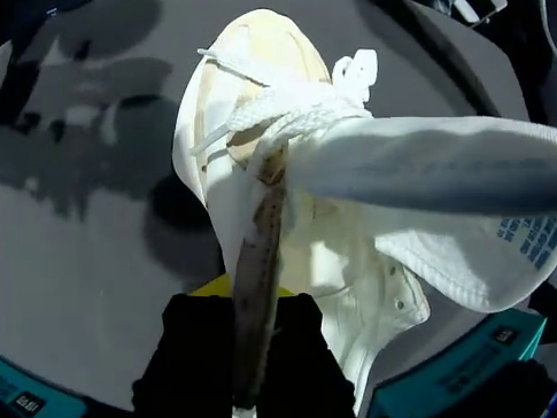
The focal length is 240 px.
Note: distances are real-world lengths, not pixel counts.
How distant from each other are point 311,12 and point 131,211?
1.044 feet

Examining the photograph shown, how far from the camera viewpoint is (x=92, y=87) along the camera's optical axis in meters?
0.187

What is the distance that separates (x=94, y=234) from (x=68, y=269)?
0.201ft

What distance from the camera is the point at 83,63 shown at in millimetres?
182

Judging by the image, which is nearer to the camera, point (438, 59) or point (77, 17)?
point (77, 17)

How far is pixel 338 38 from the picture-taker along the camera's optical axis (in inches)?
9.44

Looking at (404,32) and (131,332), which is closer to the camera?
(131,332)

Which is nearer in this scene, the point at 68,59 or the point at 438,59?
the point at 68,59

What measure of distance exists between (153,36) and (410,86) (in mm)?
331

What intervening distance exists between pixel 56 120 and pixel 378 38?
16.82 inches

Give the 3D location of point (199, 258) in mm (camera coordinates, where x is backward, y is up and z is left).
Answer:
(-216, -48, 73)

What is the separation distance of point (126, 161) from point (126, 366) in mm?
239

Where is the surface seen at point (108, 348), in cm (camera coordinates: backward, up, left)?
(-19.6, -17.0, 18.8)

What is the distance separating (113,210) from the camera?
0.199 meters

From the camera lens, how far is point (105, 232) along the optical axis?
0.647 ft

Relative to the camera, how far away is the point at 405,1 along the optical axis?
0.268 m

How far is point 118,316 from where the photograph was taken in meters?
0.200

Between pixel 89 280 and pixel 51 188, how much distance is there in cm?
11.3

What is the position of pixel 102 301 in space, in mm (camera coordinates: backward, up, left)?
(-196, -105, 182)

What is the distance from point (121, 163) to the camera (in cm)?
19.9

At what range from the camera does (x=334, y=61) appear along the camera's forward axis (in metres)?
0.238
